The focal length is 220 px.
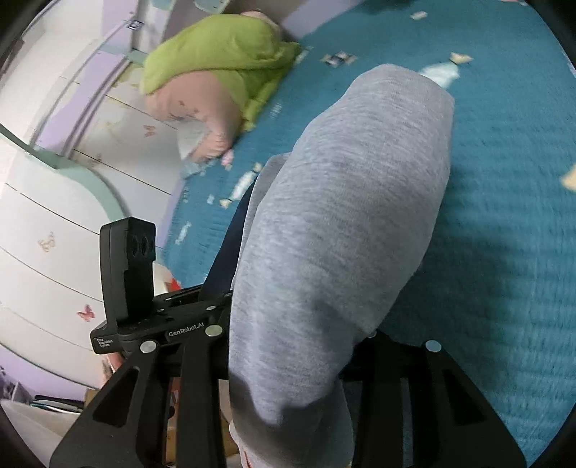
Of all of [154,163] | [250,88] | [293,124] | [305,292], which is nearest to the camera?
[305,292]

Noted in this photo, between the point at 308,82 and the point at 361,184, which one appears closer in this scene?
the point at 361,184

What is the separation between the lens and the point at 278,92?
0.68m

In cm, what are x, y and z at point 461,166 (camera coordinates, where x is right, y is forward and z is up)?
(17.4, 16.8, 7.1)

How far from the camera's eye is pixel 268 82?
0.69m

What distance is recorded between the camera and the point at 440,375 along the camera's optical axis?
0.05m

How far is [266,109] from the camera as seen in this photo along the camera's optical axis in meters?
0.70

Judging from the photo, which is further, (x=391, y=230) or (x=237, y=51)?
(x=237, y=51)

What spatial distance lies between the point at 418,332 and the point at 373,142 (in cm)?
17.8

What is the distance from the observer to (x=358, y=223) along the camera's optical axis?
0.06m

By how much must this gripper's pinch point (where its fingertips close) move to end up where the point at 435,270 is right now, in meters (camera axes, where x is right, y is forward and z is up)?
(0.132, 0.042, 0.005)

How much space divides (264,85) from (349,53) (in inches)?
14.81

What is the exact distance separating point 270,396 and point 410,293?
17.5 cm

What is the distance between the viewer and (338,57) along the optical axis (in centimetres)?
44.7

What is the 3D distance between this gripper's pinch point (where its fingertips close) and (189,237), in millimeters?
855

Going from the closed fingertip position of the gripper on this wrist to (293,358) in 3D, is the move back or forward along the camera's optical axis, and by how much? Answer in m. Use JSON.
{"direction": "back", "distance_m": 0.071}

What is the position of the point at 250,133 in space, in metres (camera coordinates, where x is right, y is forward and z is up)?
(-0.139, 0.730, 0.365)

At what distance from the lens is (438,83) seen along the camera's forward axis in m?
0.20

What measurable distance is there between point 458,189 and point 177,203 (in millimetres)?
1401

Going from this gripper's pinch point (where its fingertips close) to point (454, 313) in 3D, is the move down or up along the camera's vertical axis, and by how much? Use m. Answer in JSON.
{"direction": "down", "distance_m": 0.029}

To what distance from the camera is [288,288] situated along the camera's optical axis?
0.06 m

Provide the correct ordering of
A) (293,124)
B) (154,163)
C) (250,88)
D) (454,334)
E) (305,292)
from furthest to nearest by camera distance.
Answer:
(154,163)
(250,88)
(293,124)
(454,334)
(305,292)

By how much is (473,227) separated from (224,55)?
2.648ft

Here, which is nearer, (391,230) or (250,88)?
(391,230)

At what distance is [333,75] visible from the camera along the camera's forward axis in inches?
17.11

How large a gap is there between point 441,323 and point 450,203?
112mm

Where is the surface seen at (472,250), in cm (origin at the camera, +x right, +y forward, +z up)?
(15.9, 14.5, -1.2)
